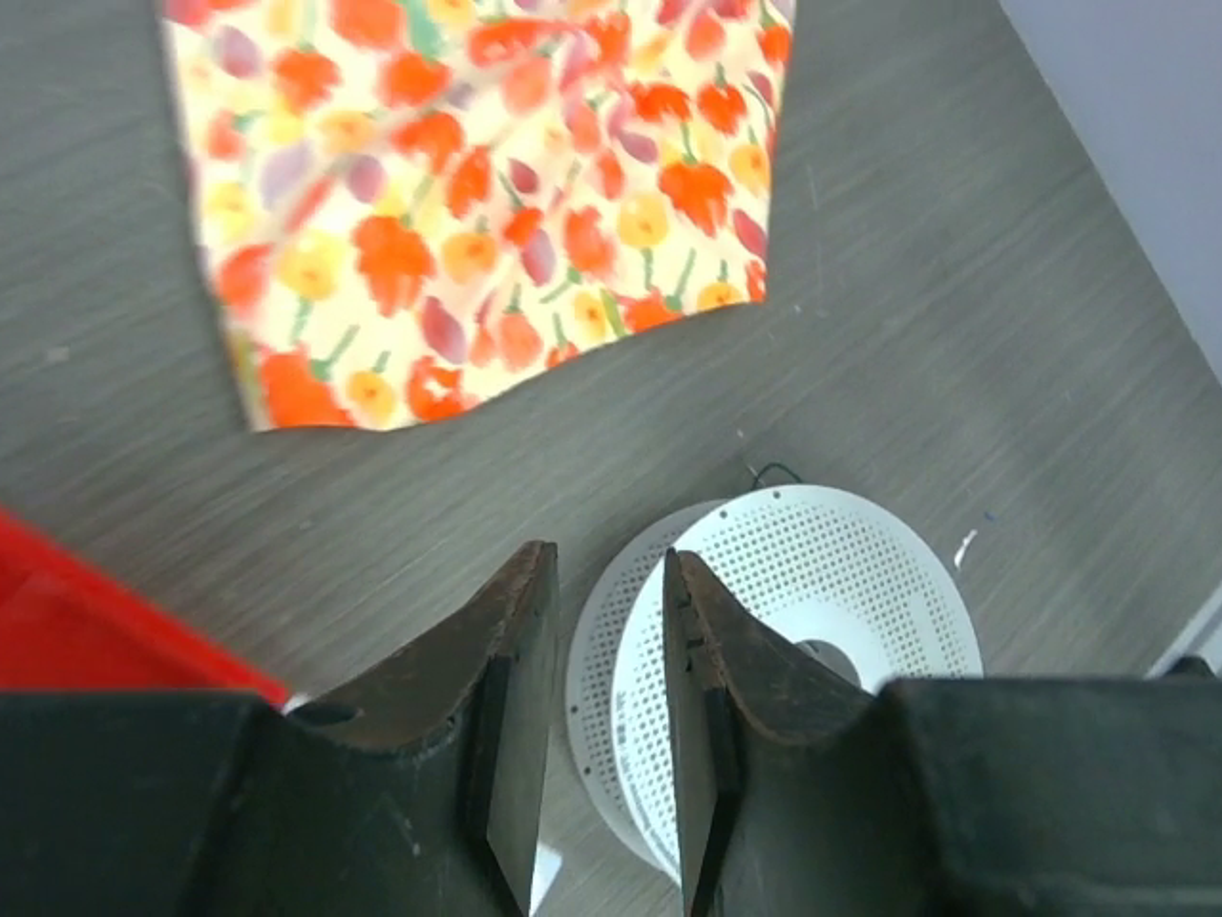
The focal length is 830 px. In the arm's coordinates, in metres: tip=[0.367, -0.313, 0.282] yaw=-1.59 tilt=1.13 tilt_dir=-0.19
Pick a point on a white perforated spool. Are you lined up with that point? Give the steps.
White perforated spool: at (825, 564)
Going straight down, the gripper lands at: (420, 620)
Gap right in the picture ≈ 0.180 m
Gap up in the picture ≈ 0.026 m
Picture right, in the arm's axes = (cos(yaw), sin(yaw)) = (cos(-1.59), sin(-1.59)) = (-0.019, -1.000)
Picture up, in the arm's axes = (-sin(yaw), cos(yaw)) = (1.000, -0.019)
Move = gap right · picture right + gap up · picture up = 0.180 · (-0.019, -1.000) + 0.026 · (1.000, -0.019) = (0.023, -0.180) m
Goal = tip + move = (0.367, -0.313) + (0.023, -0.180) = (0.390, -0.493) m
Length of the move = √(0.023² + (-0.180)²) = 0.181 m
Lined up (within 0.02 m)? 0.181 ≥ 0.02, so no
